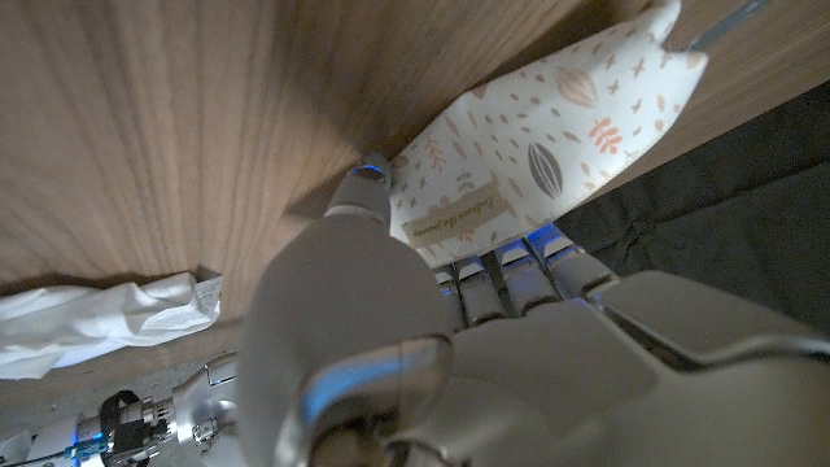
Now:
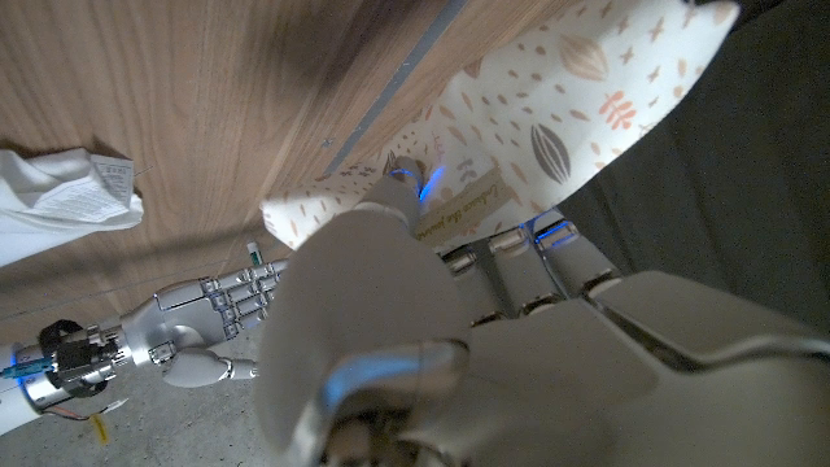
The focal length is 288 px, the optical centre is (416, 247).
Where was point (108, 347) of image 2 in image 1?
[159, 427]
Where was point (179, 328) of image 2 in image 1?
[223, 404]
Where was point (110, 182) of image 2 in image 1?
[203, 301]
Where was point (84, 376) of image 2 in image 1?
[133, 456]
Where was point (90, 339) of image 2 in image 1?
[144, 415]
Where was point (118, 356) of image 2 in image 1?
[166, 434]
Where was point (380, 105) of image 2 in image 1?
hidden
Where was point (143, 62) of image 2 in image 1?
[258, 219]
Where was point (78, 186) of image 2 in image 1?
[177, 310]
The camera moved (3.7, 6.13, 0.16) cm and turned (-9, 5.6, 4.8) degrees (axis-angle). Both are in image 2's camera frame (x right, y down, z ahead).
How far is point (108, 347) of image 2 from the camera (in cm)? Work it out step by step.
Match in image 1: (159, 427)
Lens distortion: small, but non-square pixels can throw off triangulation
Depth ≈ 33.7 cm
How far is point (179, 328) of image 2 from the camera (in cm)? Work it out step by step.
Match in image 1: (223, 404)
Lens distortion: small, but non-square pixels can throw off triangulation
Depth ≈ 38.8 cm
